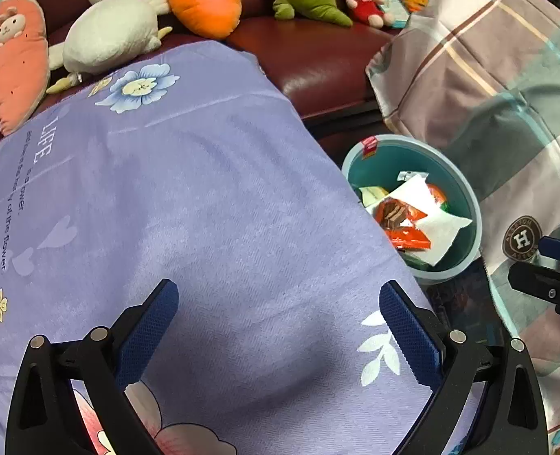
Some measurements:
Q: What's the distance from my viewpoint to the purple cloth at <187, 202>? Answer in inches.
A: 8.0 in
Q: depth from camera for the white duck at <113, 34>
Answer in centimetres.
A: 32.4 cm
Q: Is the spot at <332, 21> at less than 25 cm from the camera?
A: no
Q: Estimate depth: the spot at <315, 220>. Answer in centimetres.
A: 20.4 cm
